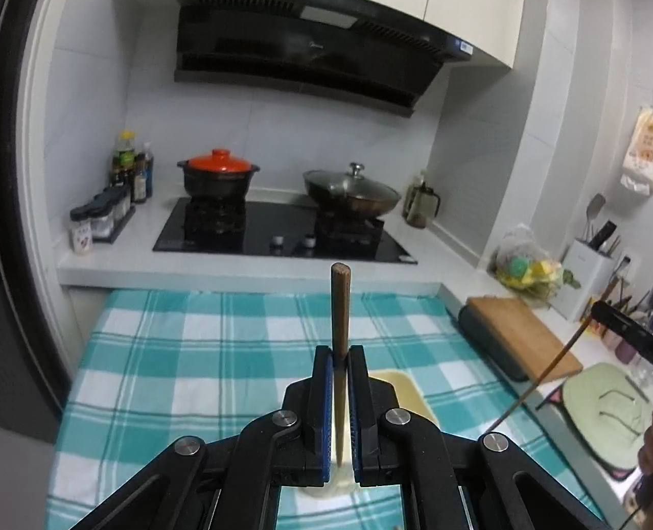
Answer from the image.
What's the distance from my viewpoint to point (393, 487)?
0.369 meters
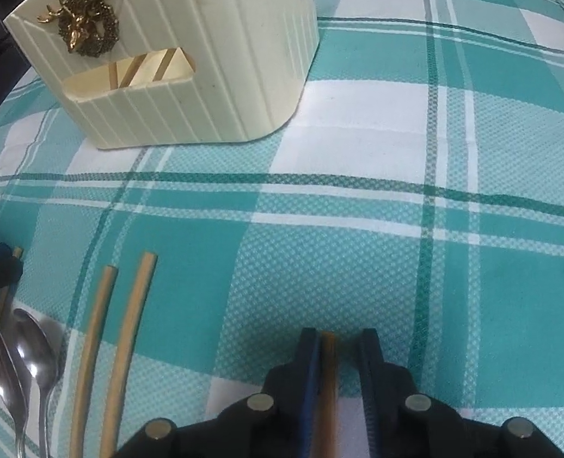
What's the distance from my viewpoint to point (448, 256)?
0.128 meters
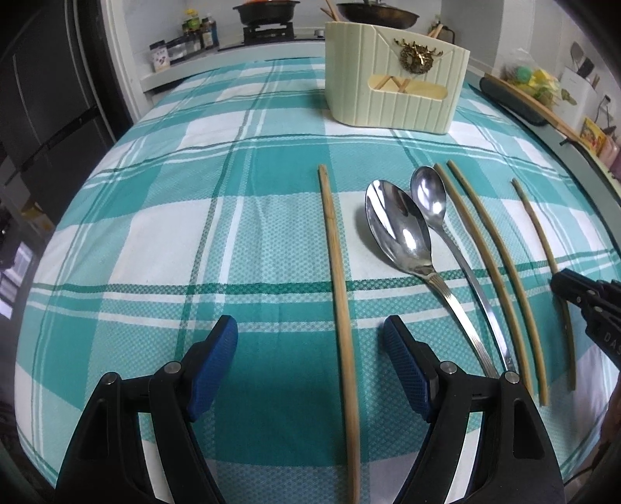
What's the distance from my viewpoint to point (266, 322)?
0.122 meters
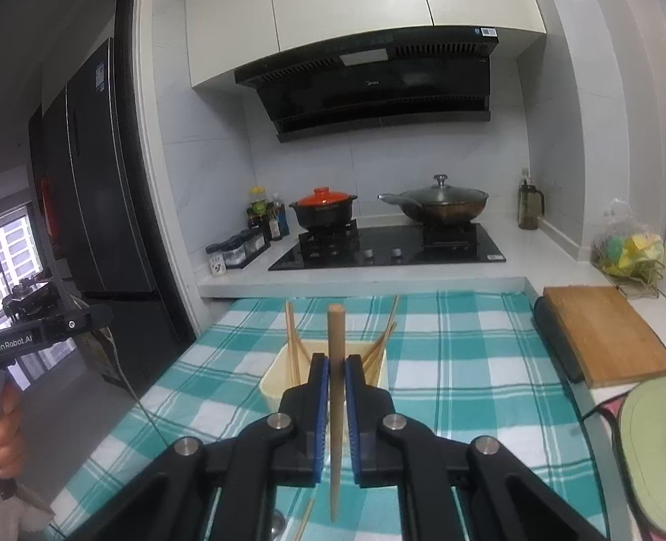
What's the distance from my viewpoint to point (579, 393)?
0.327 meters
